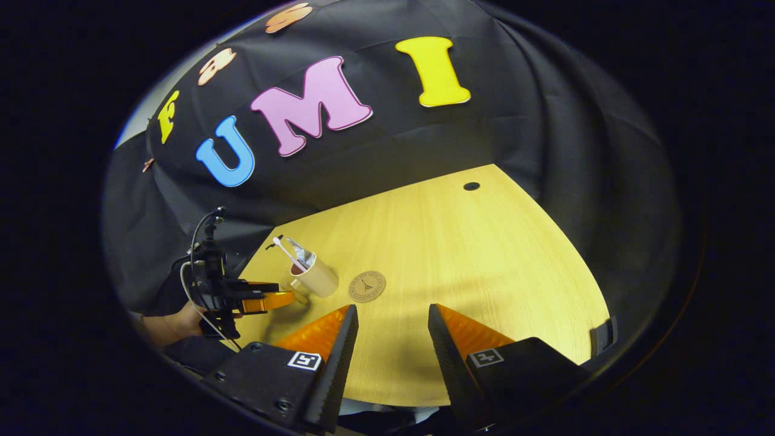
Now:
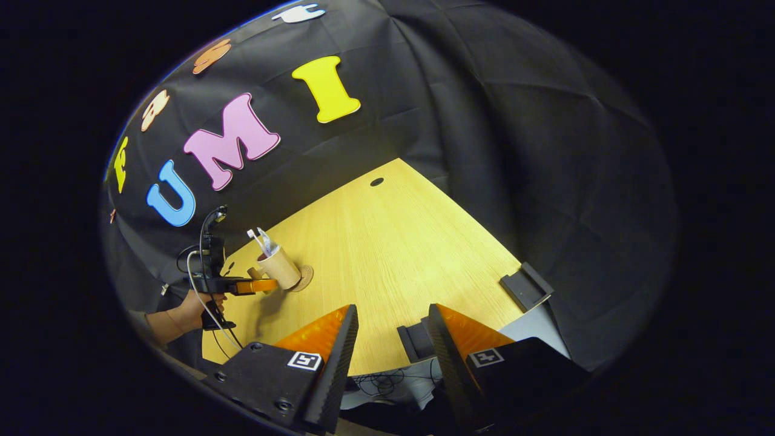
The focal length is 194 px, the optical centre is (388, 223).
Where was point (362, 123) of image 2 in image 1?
[463, 117]
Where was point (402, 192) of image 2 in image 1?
[502, 205]
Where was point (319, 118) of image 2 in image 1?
[422, 101]
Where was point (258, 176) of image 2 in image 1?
[335, 149]
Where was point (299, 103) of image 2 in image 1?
[400, 79]
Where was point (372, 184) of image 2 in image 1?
[465, 187]
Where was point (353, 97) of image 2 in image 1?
[464, 87]
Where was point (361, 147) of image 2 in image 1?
[460, 143]
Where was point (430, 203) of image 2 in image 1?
[538, 227]
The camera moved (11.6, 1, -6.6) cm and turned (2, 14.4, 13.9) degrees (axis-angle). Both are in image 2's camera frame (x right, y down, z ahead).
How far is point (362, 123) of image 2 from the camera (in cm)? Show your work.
Same point in image 1: (463, 117)
Lens distortion: too large to triangulate
Depth by eye ≈ 60.4 cm
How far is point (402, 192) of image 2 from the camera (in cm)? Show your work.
Same point in image 1: (502, 205)
Lens distortion: too large to triangulate
Depth by eye ≈ 53.2 cm
